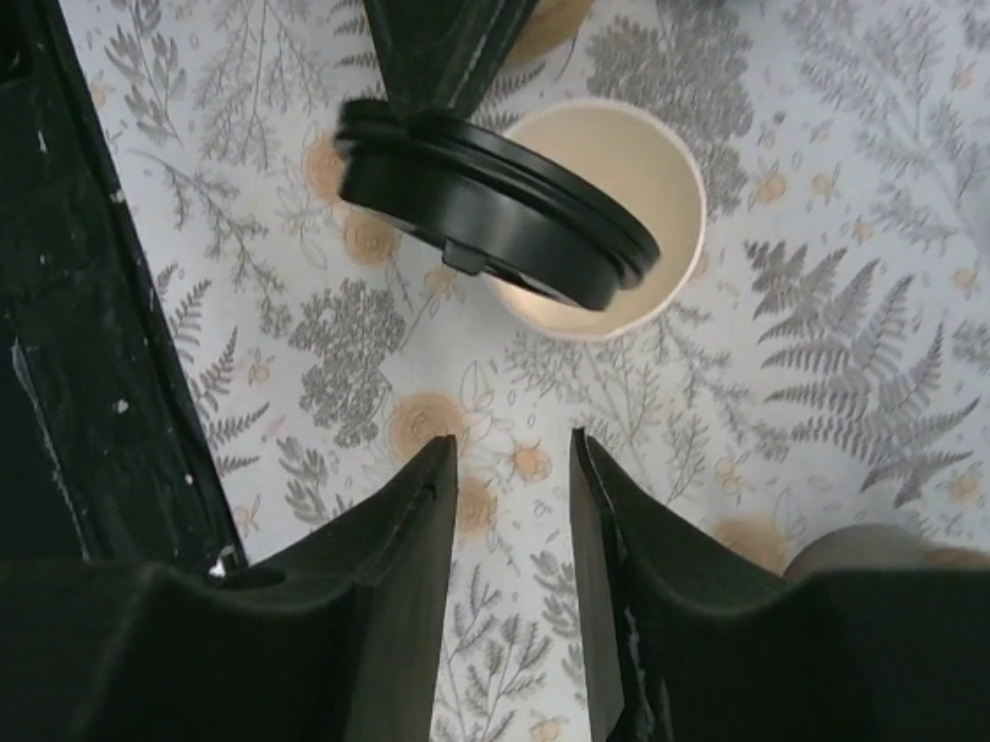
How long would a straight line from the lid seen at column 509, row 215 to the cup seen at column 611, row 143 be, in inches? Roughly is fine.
5 inches.
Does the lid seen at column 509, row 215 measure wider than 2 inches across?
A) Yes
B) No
B
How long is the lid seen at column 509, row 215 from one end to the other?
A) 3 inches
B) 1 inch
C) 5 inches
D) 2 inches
A
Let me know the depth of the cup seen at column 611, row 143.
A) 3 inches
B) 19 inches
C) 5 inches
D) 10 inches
D
